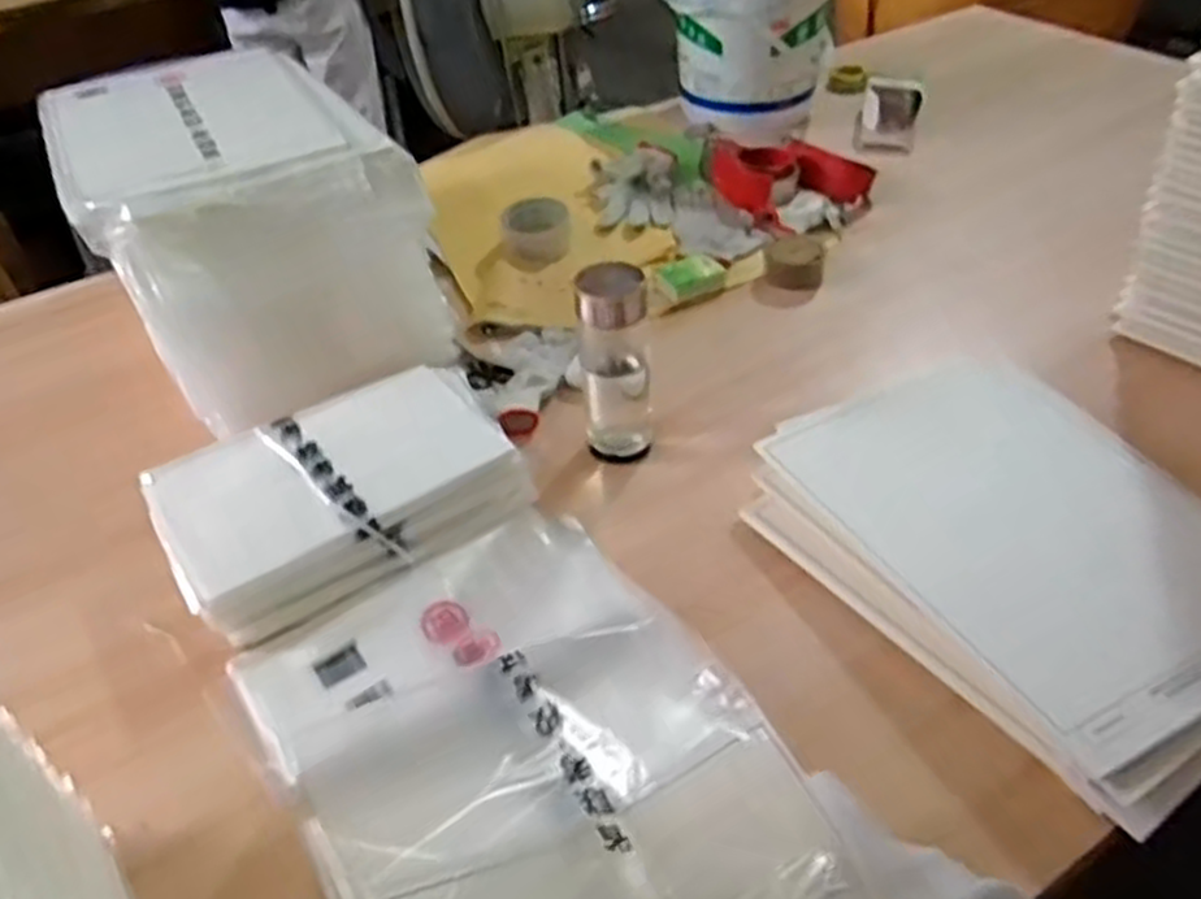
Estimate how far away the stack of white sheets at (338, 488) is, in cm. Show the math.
Endpoints: (172, 575), (506, 435)
Actual size ≈ 33.2 cm
Size in the image = √((506 - 172)² + (575 - 435)²) = 362 px
Focal length ≈ 940 px
Depth = focal length · actual size / size in the image = 940 · 33.2 / 362 = 86.2 cm
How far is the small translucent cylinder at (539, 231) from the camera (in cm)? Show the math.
Endpoints: (501, 231), (570, 231)
Actual size ≈ 8.9 cm
Size in the image = 570 - 501 = 69 px
Depth = focal length · actual size / size in the image = 940 · 8.9 / 69 = 121.2 cm
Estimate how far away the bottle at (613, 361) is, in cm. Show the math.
Endpoints: (608, 262), (619, 461)
Actual size ≈ 18.6 cm
Size in the image = √((619 - 608)² + (461 - 262)²) = 199 px
Depth = focal length · actual size / size in the image = 940 · 18.6 / 199 = 87.9 cm
